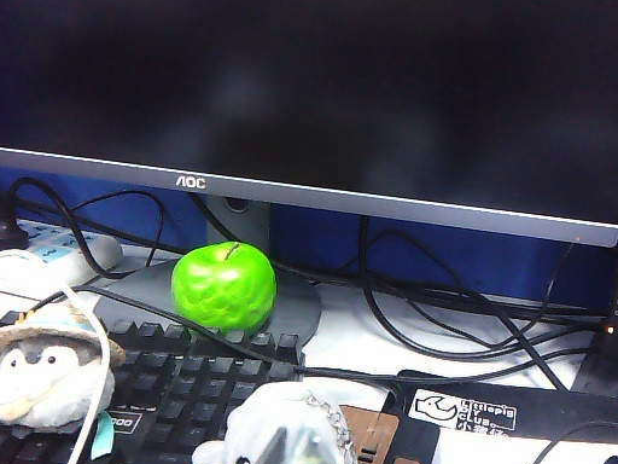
Prompt: Along the viewing direction, how far away is the penguin plush near (42, 364)? A rough figure will do.
Response: 30cm

Prompt: Along the viewing direction, how far away is point (385, 40)? A rough figure will do.
Response: 35cm

Prompt: Along the viewing direction, how far away is point (509, 348)? A rough figure will do.
Response: 46cm

Prompt: Along the viewing direction, how far away is point (28, 207)? A rough figure will do.
Response: 59cm

